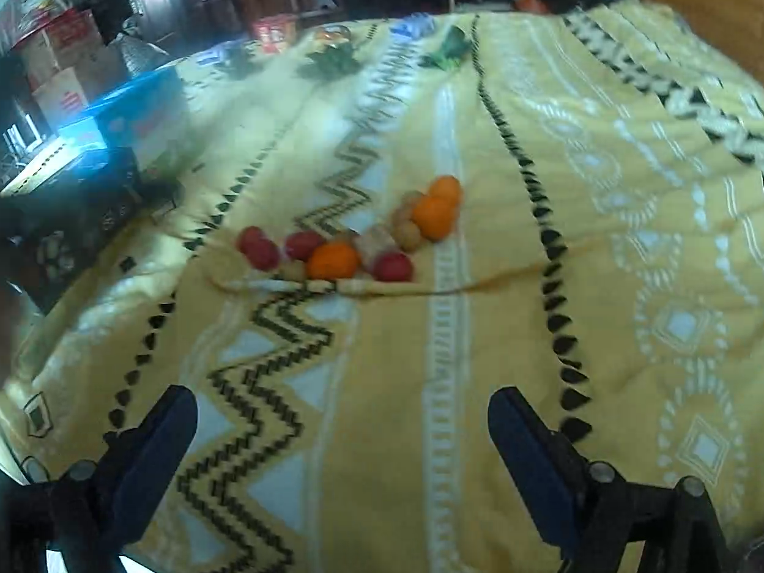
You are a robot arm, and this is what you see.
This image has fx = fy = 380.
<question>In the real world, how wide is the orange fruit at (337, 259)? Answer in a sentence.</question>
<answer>The physical width of the orange fruit at (337, 259) comes out to 4.0 cm.</answer>
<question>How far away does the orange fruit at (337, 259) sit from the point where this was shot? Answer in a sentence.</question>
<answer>The depth of the orange fruit at (337, 259) is 28.5 cm.</answer>
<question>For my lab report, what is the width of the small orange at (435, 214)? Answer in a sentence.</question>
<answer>The breadth of the small orange at (435, 214) is about 3.7 cm.</answer>
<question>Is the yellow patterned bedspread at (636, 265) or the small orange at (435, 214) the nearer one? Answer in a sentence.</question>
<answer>For the yellow patterned bedspread versus the small orange at (435, 214), closer to the camera is the yellow patterned bedspread.</answer>
